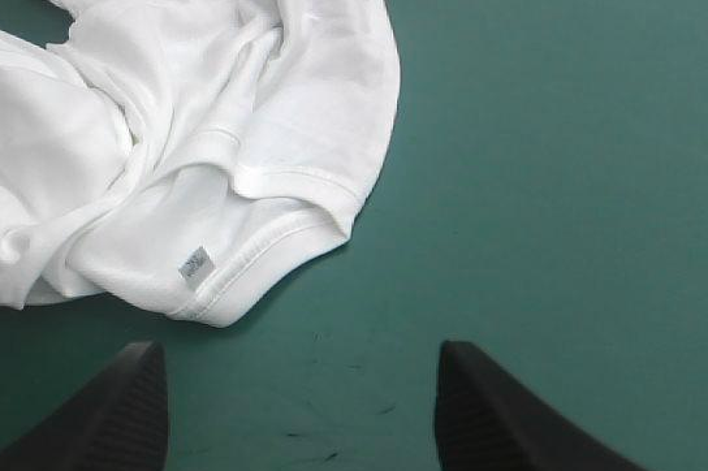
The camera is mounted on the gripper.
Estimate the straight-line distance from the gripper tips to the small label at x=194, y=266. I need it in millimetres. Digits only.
203
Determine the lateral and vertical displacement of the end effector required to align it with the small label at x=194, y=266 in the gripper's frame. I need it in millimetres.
left by 50; down by 62
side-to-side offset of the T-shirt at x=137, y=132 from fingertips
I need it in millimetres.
left by 89
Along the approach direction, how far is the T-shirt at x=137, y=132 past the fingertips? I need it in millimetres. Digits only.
254
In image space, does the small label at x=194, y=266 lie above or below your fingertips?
above
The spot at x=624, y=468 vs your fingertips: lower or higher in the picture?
lower
